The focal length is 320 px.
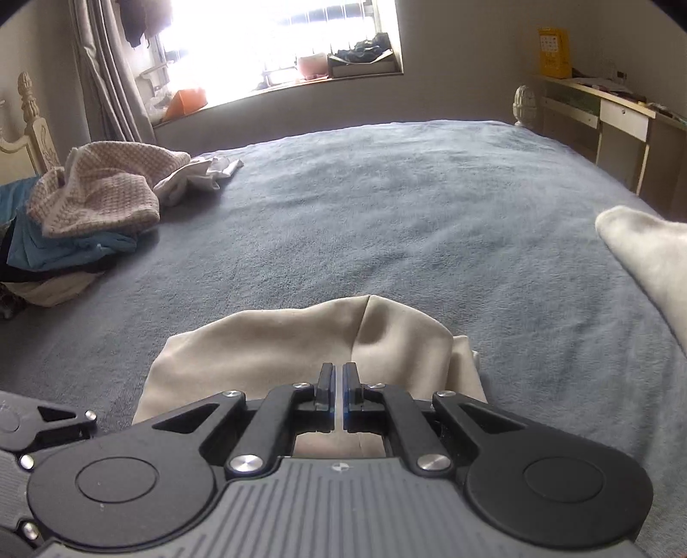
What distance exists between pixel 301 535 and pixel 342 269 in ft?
1.020

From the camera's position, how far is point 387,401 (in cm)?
9.4

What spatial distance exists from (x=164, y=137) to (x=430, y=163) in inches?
65.20

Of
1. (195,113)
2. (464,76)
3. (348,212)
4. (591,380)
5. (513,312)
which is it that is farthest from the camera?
(195,113)

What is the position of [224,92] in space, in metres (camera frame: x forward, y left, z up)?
(1.898, 0.847, 1.488)

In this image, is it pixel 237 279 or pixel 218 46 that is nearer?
pixel 237 279

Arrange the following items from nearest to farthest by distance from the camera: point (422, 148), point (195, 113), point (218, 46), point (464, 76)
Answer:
point (422, 148) → point (464, 76) → point (195, 113) → point (218, 46)

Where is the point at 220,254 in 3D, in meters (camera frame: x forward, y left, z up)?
(0.415, 0.164, 0.055)

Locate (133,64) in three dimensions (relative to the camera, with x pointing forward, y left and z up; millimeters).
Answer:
(1360, 1366, 1521)

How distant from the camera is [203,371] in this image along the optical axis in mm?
204

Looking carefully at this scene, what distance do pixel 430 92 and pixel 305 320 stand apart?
5.096 feet

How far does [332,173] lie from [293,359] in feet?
1.505

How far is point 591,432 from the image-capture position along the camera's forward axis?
161mm

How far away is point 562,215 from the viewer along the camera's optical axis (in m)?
0.369

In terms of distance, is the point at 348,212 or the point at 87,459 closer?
the point at 87,459

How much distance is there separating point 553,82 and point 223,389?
1738mm

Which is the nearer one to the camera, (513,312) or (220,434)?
(220,434)

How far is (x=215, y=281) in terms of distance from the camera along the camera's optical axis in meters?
0.368

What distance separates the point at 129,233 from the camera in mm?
486

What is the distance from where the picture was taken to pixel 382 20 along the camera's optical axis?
4.770 ft

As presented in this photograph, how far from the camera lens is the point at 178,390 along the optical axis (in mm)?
196

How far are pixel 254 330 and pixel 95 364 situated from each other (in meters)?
0.241

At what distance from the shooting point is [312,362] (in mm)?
200
